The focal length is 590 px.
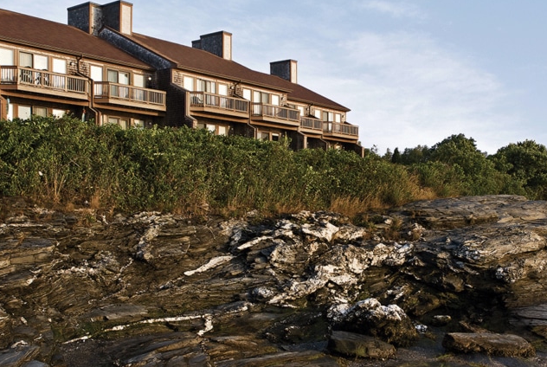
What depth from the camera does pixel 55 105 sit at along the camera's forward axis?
3597cm

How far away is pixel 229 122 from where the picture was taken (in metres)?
44.9

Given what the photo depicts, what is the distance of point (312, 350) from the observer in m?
12.7

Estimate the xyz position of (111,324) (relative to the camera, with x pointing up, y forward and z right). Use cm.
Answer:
(-302, 1377, -347)

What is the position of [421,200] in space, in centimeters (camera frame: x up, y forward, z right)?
(-70, 2378, 603)

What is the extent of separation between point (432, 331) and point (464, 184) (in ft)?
57.5

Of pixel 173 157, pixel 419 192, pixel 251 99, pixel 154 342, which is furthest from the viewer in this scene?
pixel 251 99

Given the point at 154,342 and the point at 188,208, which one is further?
the point at 188,208

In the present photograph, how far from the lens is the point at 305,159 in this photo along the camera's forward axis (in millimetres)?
22974

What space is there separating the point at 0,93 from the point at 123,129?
1675cm

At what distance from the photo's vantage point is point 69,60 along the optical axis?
3686cm

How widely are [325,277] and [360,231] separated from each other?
2842 mm

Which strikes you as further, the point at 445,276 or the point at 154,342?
the point at 445,276

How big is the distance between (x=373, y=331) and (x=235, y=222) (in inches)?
252

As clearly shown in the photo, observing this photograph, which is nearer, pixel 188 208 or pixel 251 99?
pixel 188 208

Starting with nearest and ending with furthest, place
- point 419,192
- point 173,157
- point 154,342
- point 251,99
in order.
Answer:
1. point 154,342
2. point 173,157
3. point 419,192
4. point 251,99

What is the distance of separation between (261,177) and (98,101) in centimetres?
1965

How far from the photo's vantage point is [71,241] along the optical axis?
51.6 ft

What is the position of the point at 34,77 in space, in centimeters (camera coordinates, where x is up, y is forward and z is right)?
(582, 3359, -1287)

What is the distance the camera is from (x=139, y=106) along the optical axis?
38.6 meters

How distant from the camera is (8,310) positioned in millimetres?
13449

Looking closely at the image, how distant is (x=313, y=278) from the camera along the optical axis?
16444 mm

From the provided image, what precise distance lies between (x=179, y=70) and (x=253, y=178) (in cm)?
2318
